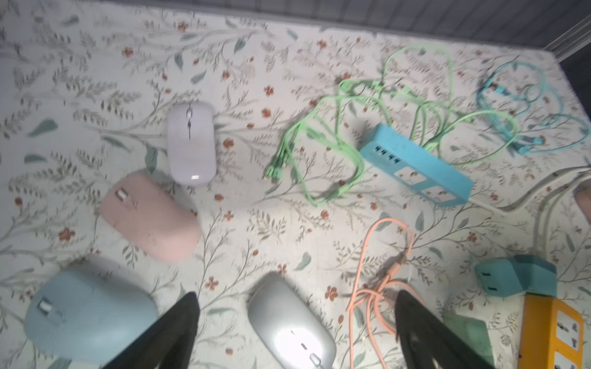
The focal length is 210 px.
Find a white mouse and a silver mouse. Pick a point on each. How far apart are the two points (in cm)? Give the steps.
White mouse: at (191, 141), depth ≈ 26.1 cm
Silver mouse: at (294, 335), depth ≈ 22.2 cm
Difference across the image ≈ 23.9 cm
Depth difference = 26.1 − 22.2 = 3.9 cm
Total distance = √(difference across the image² + depth difference²) = √(23.9² + 3.9²) = 24.2 cm
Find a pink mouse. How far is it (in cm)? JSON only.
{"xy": [138, 209], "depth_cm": 21.8}
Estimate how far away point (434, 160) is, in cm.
28.7
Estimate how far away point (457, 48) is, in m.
0.451
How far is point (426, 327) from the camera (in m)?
0.072
